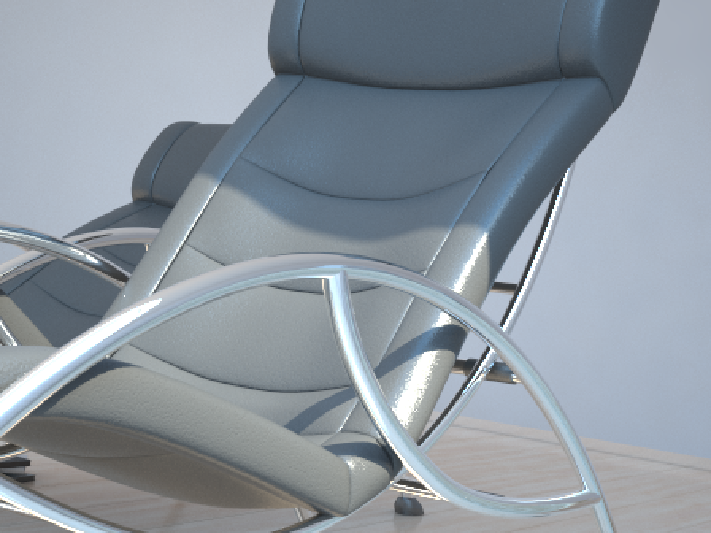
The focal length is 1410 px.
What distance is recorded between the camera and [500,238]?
2.11 m

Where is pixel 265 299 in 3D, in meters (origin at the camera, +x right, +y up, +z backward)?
(-0.14, -0.05, -2.31)

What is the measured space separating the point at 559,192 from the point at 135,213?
1657 mm

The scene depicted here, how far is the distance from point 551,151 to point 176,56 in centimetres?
438

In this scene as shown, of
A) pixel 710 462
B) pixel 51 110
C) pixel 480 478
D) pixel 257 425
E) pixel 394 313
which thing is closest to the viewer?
pixel 257 425

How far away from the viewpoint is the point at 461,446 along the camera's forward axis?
15.8 ft

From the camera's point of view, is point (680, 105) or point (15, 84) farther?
point (15, 84)

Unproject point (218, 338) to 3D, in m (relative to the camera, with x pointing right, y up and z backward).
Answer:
(-0.22, -0.12, -2.29)

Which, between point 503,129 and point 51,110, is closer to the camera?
point 503,129

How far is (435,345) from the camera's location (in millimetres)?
2012

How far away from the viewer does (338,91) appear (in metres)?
2.60

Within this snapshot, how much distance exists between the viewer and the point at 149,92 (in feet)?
21.2

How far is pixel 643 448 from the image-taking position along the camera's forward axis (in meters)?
4.84

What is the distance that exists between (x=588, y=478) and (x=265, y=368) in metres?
0.56

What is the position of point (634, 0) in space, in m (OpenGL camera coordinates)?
(0.45, 0.43, -2.30)

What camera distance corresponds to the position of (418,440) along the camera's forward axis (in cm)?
197

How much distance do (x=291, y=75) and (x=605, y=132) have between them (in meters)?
2.51

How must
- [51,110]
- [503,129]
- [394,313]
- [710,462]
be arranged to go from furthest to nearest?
[51,110] → [710,462] → [503,129] → [394,313]

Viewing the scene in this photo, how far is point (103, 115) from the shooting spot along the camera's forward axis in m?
6.66

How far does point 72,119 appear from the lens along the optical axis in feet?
22.3

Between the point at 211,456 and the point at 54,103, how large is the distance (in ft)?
17.9

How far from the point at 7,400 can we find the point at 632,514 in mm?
2658

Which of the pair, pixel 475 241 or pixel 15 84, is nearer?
pixel 475 241
